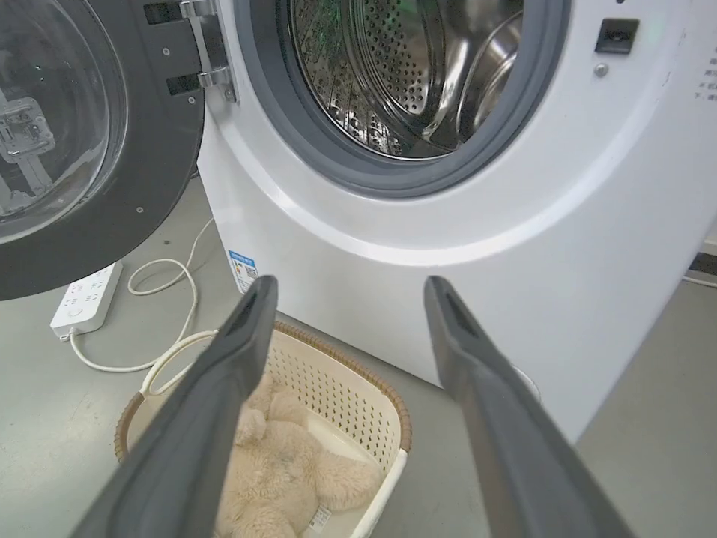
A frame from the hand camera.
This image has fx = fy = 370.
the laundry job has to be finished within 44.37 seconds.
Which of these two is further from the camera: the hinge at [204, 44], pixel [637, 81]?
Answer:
The hinge at [204, 44] is further.
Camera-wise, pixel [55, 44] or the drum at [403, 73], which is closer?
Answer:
It's pixel [55, 44].
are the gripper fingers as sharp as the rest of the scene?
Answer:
no, they look blurrier
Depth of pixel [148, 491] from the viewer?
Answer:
Estimated at 5.5 centimetres.
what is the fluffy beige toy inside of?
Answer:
a cream basket with holes
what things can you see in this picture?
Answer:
there's an open white washing machine, a basket with a fluffy plush toy, a white power strip with a cord, and two grey gripper fingers.
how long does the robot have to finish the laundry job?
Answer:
it has 44.37 seconds to finish.
